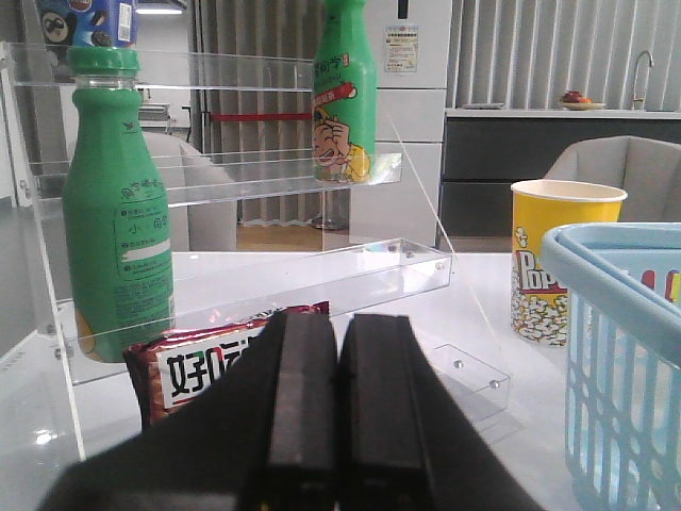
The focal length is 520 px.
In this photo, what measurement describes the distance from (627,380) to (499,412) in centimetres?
20.3

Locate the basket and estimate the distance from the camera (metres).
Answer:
(623, 352), 0.294 metres

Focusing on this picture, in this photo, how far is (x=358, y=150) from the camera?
51.6 cm

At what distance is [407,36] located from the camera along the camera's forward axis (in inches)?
130.27

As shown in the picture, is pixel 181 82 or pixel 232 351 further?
pixel 181 82

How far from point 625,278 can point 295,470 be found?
0.848ft

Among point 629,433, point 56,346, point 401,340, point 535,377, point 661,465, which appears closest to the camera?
point 401,340

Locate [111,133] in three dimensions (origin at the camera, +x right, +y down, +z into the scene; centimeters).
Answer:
(-14.5, -6.2, 33.1)

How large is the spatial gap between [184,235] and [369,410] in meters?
1.62

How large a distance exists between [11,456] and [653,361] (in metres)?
0.45

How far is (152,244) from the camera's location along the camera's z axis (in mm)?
348

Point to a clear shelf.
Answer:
(246, 267)

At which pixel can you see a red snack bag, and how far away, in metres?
(203, 363), 0.332 metres

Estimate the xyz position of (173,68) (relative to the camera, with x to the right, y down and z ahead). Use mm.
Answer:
(-150, -146, 470)

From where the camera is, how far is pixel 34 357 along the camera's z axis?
56.4cm

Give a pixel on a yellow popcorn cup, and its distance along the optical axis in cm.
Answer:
(532, 229), 58.1 cm

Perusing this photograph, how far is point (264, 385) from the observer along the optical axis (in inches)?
3.25

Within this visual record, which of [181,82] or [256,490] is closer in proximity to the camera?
[256,490]

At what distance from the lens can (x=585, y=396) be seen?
34.9cm

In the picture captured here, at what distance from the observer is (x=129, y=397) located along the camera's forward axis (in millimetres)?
493

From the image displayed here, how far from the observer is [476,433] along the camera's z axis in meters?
0.08
